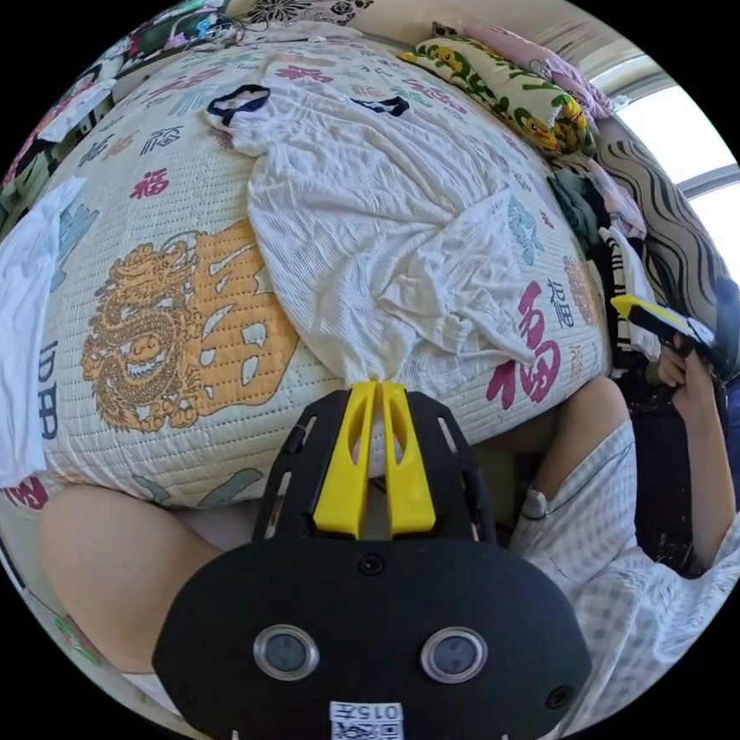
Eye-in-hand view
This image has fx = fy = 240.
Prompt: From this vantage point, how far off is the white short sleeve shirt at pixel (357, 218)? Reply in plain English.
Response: The white short sleeve shirt at pixel (357, 218) sits 20.5 centimeters from the camera.

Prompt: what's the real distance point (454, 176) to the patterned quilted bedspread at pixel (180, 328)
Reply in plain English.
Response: A straight line from point (454, 176) to the patterned quilted bedspread at pixel (180, 328) would be 39.5 centimeters long.

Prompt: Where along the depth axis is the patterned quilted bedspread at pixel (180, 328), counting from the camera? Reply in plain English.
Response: The depth of the patterned quilted bedspread at pixel (180, 328) is 14.7 centimeters.

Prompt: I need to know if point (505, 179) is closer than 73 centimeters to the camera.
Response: yes

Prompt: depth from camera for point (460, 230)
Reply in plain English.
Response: The camera sees point (460, 230) at a depth of 25.0 centimeters.

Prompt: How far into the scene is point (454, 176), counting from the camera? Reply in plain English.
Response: Point (454, 176) has a depth from the camera of 27.4 centimeters.

